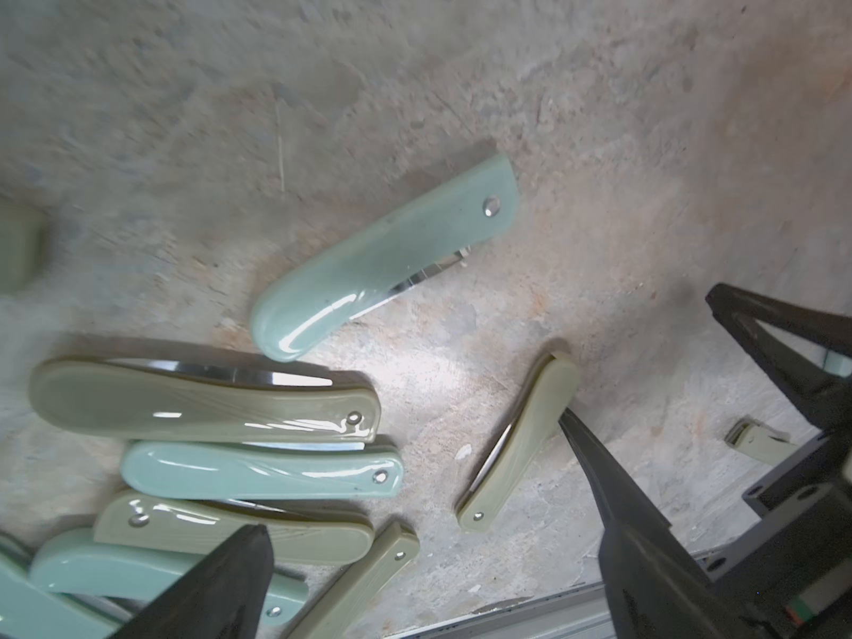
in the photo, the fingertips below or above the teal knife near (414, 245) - Below.
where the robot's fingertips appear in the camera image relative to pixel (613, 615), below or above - Above.
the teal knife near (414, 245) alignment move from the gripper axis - Left by 0.3 in; up by 2.4 in.
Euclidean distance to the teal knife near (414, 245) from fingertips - 3.1 in.
